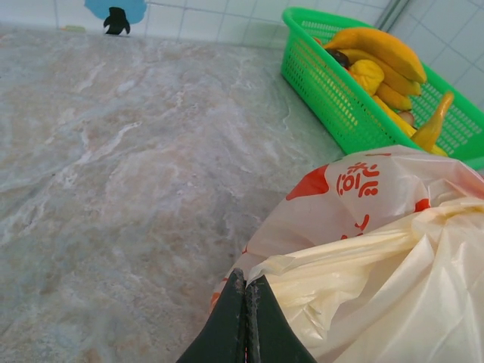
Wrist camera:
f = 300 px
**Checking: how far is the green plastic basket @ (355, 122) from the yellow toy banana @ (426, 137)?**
95 millimeters

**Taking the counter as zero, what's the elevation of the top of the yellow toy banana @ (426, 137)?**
145 millimeters

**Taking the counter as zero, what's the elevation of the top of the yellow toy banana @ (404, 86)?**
84 millimeters

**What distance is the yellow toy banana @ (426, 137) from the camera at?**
327 millimeters

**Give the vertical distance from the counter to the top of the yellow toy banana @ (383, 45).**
114 millimeters

